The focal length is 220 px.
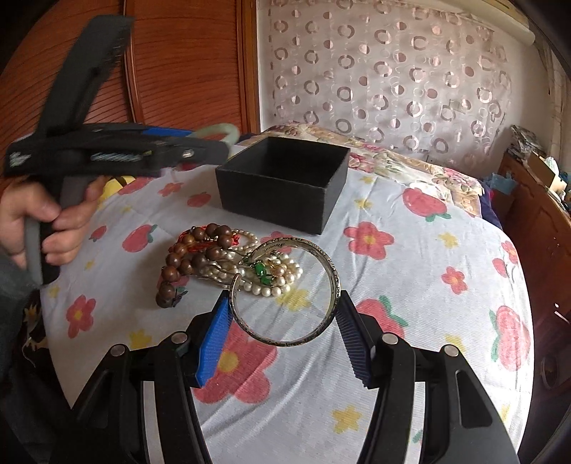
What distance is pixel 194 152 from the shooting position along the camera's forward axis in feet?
0.425

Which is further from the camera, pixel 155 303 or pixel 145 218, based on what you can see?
pixel 145 218

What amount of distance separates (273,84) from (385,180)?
2.132 metres

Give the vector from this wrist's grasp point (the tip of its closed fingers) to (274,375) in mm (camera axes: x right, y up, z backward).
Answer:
(-8, -56, -2)

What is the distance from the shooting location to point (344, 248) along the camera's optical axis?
21.5 cm

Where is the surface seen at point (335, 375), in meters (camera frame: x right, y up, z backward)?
(0.036, -0.093, -0.129)

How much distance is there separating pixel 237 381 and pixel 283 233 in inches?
6.00

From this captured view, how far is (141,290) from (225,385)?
12.5 cm

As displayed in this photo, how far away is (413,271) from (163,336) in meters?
0.235

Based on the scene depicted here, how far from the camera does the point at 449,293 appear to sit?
0.167 meters

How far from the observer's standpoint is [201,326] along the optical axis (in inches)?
3.37

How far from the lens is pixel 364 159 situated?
41.23 inches

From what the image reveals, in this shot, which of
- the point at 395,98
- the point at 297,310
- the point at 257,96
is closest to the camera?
the point at 297,310

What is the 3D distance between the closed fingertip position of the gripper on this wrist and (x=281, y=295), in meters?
0.051

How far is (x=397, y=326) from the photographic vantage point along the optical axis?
5.97 inches

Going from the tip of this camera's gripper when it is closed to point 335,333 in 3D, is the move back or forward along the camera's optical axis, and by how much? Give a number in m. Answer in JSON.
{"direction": "forward", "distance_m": 0.023}

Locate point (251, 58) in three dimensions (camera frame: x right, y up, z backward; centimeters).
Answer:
(-32.2, 178.6, -158.8)

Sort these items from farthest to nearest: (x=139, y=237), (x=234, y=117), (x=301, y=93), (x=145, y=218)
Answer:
1. (x=301, y=93)
2. (x=234, y=117)
3. (x=145, y=218)
4. (x=139, y=237)

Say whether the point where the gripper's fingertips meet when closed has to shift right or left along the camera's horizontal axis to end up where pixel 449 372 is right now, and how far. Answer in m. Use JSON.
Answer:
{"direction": "right", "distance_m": 0.057}

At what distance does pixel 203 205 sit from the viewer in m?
0.278

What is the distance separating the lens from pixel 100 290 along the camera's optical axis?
6.90 inches

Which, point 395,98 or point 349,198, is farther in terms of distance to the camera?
point 395,98

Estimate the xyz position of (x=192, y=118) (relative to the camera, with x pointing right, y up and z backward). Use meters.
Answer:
(-0.448, 0.600, -0.893)

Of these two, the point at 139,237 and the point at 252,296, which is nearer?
the point at 252,296

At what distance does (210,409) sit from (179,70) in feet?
3.720

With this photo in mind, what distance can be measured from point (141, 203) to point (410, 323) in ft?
1.262

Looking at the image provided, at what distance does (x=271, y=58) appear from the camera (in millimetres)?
1627
